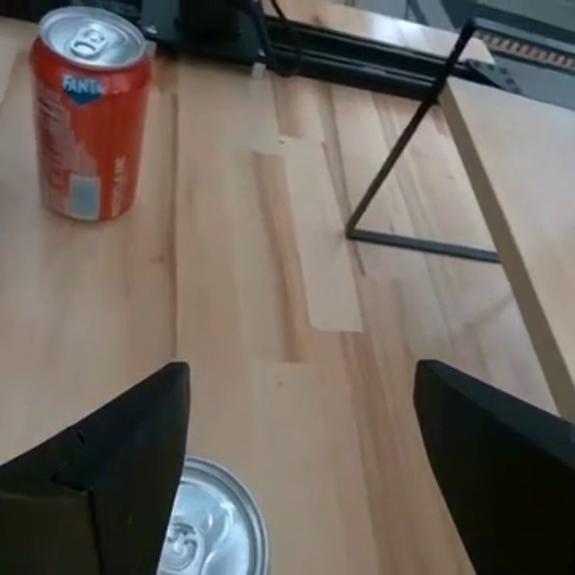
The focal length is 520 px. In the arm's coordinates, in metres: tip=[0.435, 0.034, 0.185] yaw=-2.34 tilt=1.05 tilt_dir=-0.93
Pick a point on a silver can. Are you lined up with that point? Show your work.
Silver can: pixel (216, 542)
Spot straight below the gripper: (232, 488)
Offset right in the image: about -0.005 m
Offset up in the image: about -0.017 m
Image right, in the arm's axes = (cos(yaw), sin(yaw)) = (cos(-2.34), sin(-2.34)) = (-0.696, -0.718)
Image up, in the arm's axes = (-sin(yaw), cos(yaw)) = (0.718, -0.696)
Move = offset right * image right + offset up * image up = -0.005 * (-0.696, -0.718) + (-0.017) * (0.718, -0.696) = (-0.009, 0.015) m
Target = tip + move = (0.435, 0.034) + (-0.009, 0.015) = (0.426, 0.049) m
Distance to move = sqrt((-0.009)^2 + 0.015^2) = 0.017 m
Lined up (within 0.02 m)? 0.017 < 0.02, so yes
